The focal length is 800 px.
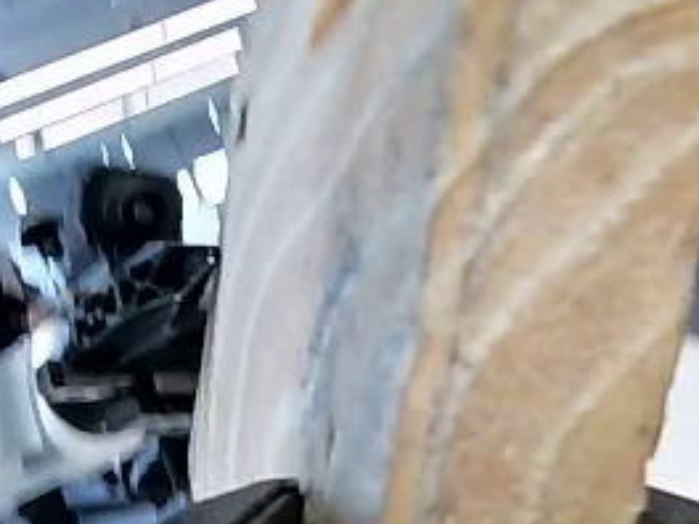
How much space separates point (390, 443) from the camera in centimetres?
7.0

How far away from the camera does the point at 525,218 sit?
0.230ft

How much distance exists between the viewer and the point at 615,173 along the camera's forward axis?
0.231 ft

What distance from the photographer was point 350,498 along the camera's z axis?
0.077 metres

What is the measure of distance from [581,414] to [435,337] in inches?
0.59

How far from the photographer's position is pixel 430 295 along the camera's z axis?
0.070 meters

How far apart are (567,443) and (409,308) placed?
0.019 metres

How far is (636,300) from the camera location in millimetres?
69

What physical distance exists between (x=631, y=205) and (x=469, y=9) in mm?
21

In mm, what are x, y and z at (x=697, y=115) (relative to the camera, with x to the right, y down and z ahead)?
(30, -13, 71)

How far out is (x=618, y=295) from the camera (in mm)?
69

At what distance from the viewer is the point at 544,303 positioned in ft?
0.228

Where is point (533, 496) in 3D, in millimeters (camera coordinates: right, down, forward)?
(16, 21, 69)

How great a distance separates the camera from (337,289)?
0.093 m

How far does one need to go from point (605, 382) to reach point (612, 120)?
2.3 centimetres

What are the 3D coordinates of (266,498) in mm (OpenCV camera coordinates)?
(-9, 25, 86)
